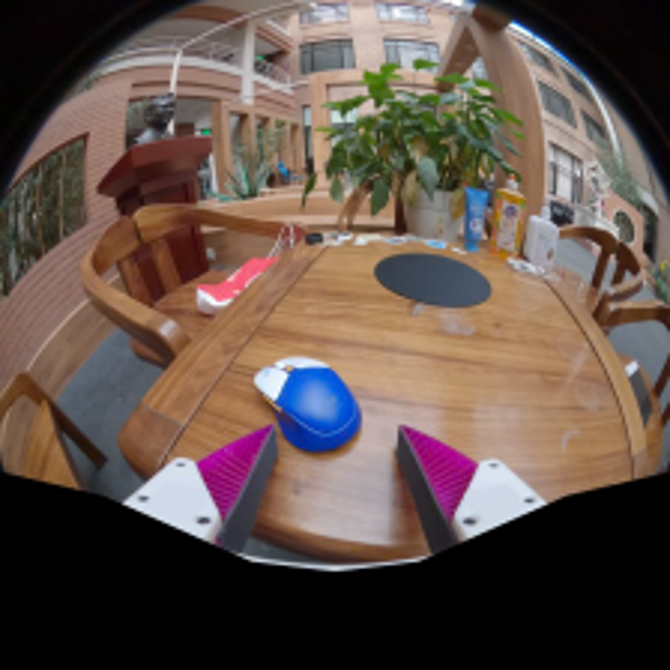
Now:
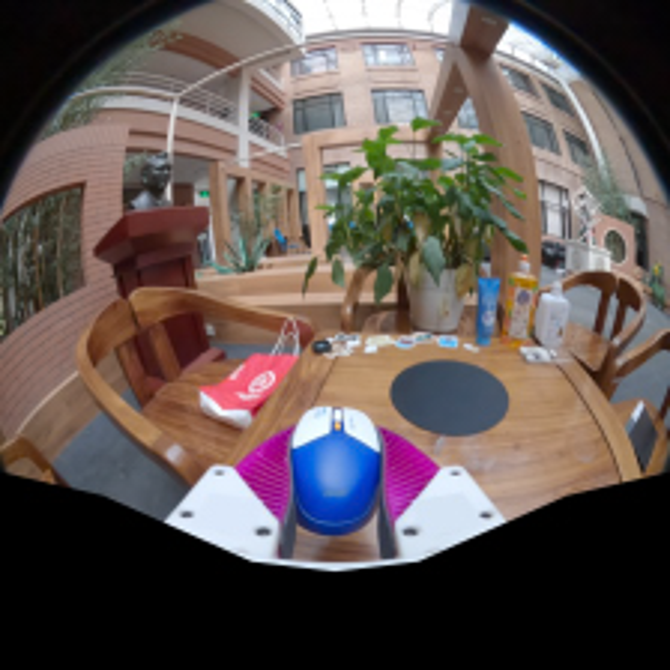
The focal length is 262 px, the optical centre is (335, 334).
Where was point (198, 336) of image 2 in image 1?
[199, 256]
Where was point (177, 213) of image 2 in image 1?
[181, 144]
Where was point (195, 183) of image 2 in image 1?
[197, 123]
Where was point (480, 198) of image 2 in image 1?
[478, 132]
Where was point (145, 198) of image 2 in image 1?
[148, 134]
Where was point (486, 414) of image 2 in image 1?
[466, 295]
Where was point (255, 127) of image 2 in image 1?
[260, 67]
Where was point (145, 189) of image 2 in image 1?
[148, 127]
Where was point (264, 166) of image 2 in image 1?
[269, 103]
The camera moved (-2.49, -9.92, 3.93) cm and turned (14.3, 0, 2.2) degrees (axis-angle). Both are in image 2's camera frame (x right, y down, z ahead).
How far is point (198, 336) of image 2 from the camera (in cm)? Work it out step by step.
Match in image 1: (199, 256)
Lens distortion: too large to triangulate
Depth by eye ≈ 160.6 cm
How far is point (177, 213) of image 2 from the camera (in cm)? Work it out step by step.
Match in image 1: (181, 144)
Lens distortion: too large to triangulate
Depth by eye ≈ 114.6 cm
